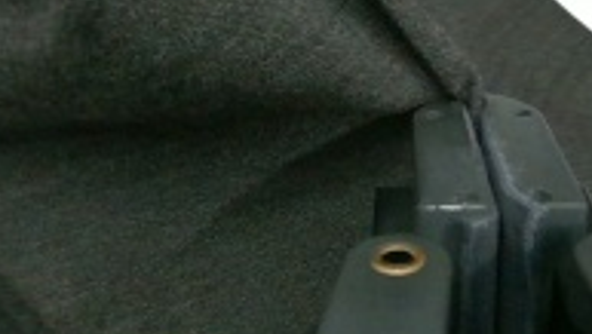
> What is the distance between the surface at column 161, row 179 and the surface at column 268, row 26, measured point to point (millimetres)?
59
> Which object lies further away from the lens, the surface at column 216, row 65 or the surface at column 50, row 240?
surface at column 50, row 240
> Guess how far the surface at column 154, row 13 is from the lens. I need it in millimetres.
118
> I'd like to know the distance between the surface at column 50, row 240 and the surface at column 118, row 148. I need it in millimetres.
24
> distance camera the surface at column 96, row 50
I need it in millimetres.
124
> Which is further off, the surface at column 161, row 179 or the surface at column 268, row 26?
surface at column 161, row 179
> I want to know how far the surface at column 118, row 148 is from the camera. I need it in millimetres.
164
